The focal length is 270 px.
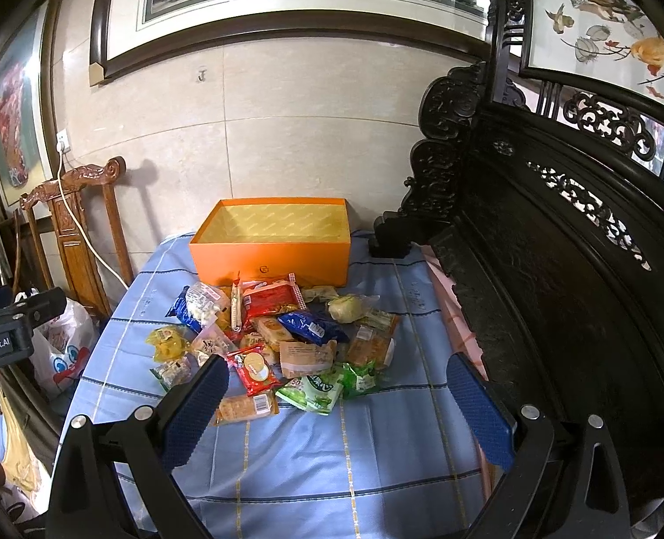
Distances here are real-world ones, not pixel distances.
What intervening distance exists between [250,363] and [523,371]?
1.397ft

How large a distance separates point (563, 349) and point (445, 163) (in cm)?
44.4

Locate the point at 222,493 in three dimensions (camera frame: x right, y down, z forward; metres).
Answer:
(-0.155, 0.309, 0.256)

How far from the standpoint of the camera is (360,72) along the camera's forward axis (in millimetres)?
484

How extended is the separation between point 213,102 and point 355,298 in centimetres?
55.8

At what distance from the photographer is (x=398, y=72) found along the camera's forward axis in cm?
47.8

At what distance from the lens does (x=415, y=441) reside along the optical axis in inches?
13.20

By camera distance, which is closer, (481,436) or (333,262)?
(481,436)

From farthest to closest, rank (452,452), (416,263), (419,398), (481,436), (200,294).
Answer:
(416,263), (200,294), (419,398), (452,452), (481,436)

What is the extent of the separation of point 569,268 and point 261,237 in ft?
2.315

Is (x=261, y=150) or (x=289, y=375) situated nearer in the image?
(x=289, y=375)

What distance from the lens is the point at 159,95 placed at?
0.479 m

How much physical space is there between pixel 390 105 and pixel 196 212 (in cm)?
58.8

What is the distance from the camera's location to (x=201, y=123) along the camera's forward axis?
54.7cm

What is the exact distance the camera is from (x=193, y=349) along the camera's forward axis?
16.33 inches

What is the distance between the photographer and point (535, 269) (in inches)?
13.45

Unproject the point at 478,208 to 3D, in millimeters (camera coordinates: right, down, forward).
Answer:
(313, -132, 512)

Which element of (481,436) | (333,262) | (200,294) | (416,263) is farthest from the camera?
(416,263)

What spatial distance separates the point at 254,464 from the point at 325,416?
5.23 inches

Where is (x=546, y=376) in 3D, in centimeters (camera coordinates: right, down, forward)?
(31.3, 15.4, 28.1)

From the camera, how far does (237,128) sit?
0.563m

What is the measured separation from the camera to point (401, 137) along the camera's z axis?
58.0 cm

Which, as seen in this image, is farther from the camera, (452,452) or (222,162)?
(222,162)
